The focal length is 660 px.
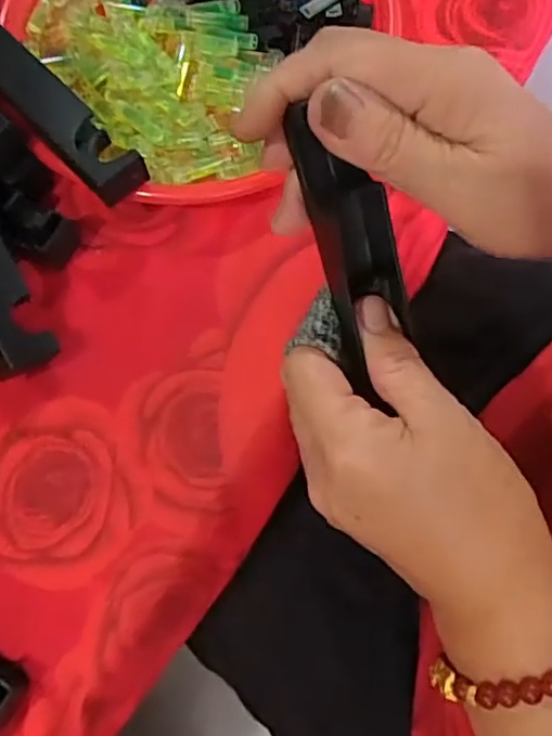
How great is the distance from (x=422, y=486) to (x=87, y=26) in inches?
14.58

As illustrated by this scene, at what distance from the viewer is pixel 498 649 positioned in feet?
0.793

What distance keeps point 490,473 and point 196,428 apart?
0.173 meters

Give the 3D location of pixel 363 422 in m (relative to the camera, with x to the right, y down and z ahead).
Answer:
(0.031, 0.019, 0.237)

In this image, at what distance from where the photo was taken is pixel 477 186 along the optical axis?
210mm

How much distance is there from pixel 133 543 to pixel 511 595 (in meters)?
0.195

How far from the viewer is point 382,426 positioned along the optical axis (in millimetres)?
237

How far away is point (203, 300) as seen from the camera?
1.260 ft

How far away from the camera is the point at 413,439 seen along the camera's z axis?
23.5 centimetres

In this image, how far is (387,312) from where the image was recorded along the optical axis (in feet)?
0.865

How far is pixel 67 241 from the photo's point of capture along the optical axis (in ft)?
1.310

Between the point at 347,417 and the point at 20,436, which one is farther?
the point at 20,436

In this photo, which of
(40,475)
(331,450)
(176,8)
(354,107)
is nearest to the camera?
(354,107)

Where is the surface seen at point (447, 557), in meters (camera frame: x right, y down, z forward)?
(0.060, 0.066, 0.235)

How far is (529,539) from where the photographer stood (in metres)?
0.237

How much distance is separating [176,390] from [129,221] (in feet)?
0.366

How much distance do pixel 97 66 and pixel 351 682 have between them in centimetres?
41.7

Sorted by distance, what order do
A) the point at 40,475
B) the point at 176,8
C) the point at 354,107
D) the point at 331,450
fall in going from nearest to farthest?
the point at 354,107
the point at 331,450
the point at 40,475
the point at 176,8

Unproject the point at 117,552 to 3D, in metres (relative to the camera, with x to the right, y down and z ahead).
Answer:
(-0.082, 0.095, 0.350)

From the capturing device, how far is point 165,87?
0.396m

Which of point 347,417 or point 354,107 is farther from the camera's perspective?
point 347,417

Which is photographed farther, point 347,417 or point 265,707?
point 265,707
